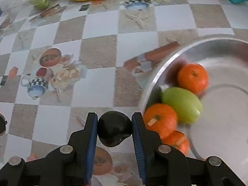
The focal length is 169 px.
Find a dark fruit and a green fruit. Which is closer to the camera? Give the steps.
Dark fruit: at (114, 128), depth: about 11.5 cm
Green fruit: at (182, 104), depth: about 17.3 cm
Comparison: 11.5 < 17.3
Answer: dark fruit
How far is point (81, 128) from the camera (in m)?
0.230
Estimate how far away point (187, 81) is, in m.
0.187
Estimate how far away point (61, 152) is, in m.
0.076
